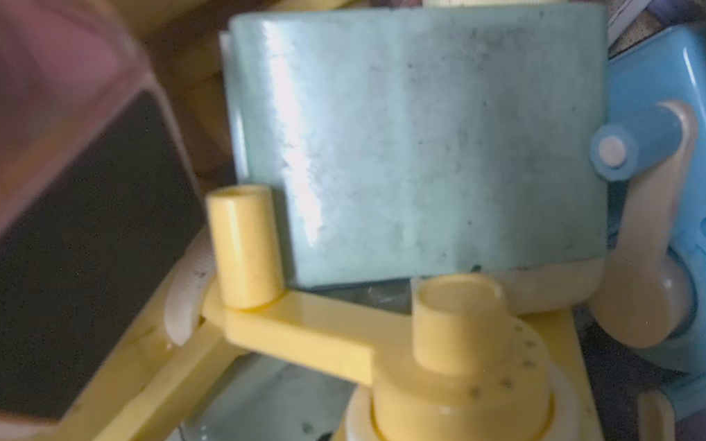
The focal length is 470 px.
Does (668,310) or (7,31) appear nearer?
(7,31)

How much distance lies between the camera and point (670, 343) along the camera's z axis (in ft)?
0.363

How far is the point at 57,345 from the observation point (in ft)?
0.291

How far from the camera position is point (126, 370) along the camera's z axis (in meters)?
0.116

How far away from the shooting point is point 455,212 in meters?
0.088

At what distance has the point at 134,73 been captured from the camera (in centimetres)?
7.8

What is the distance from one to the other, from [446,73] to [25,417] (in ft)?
0.300

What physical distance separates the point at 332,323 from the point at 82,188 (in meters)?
0.044

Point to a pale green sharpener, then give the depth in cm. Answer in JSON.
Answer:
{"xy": [418, 136], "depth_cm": 8.6}

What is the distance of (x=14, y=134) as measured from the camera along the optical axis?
71mm

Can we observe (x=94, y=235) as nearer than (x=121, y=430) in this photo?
Yes

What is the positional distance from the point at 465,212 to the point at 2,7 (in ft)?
0.250

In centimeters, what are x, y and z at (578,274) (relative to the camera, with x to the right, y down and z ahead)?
(4.7, 1.0, 9.1)

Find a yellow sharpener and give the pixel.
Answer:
(460, 408)

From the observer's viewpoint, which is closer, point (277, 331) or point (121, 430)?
point (277, 331)

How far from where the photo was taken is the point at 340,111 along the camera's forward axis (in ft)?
0.282

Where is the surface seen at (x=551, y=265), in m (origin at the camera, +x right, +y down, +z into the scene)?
(0.041, 0.009, 0.090)

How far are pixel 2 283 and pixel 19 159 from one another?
1.7 centimetres

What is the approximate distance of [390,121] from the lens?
86 millimetres
